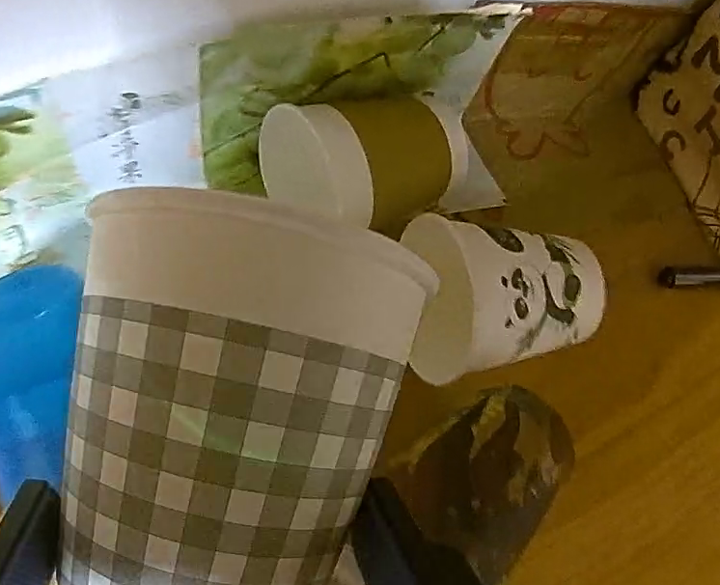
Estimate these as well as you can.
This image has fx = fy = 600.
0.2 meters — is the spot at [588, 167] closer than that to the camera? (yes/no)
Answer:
no
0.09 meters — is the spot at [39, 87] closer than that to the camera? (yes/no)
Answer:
no
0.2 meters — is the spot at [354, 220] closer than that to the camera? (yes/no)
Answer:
no
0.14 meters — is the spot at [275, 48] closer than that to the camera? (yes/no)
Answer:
no
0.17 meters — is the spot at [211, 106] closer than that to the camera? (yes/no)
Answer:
no
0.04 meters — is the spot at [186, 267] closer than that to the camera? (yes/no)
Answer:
no
